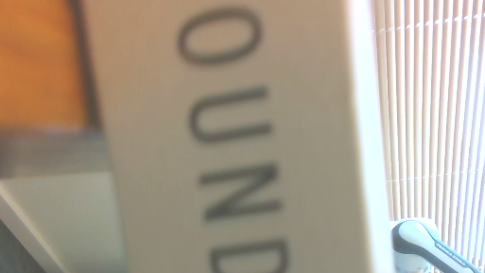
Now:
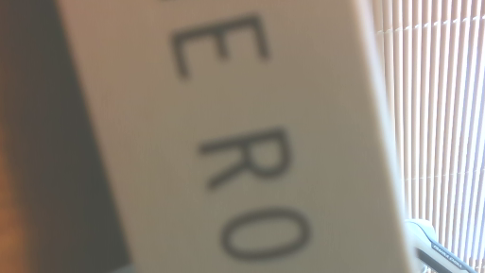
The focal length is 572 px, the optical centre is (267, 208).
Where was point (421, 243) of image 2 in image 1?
[423, 241]
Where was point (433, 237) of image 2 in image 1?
[436, 235]
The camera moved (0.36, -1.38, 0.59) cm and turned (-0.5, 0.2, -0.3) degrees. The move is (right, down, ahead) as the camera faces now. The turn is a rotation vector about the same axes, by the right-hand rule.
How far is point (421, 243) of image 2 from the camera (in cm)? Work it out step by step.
Same point in image 1: (423, 241)
Lens distortion: small
Corrected for the turn = (423, 241) rotated by (0.5, -0.2, 0.3) degrees = (421, 237)
Parallax in y = 237 - 243 = -6 px, too small to triangulate
Depth by eye ~ 146.2 cm
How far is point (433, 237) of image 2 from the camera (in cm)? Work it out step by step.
Same point in image 1: (436, 235)
Lens distortion: small
Corrected for the turn = (436, 235) rotated by (0.5, -0.2, 0.3) degrees = (434, 231)
Parallax in y = 231 - 237 = -6 px, too small to triangulate
Depth by eye ~ 149.3 cm
